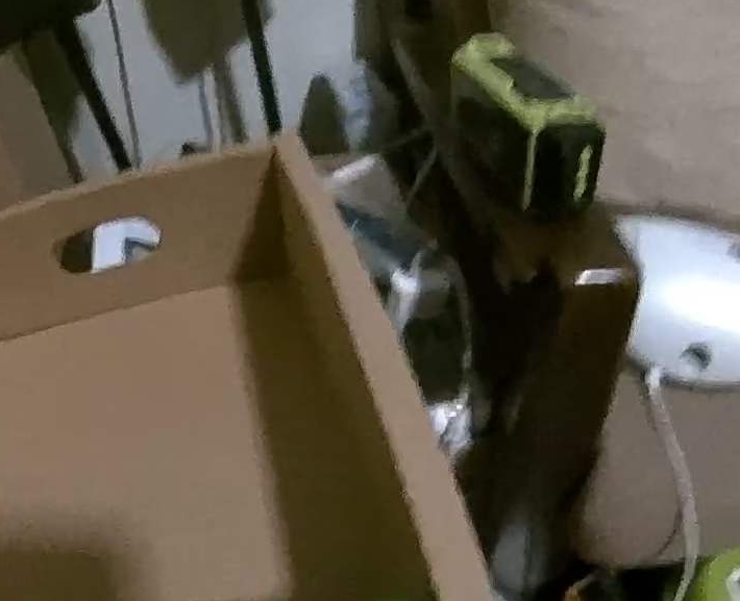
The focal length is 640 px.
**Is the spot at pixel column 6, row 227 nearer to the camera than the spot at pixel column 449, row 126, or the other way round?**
The spot at pixel column 6, row 227

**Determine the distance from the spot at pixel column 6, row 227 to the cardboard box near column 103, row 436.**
13.3 cm

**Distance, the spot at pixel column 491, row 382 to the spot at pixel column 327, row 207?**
29.4 cm

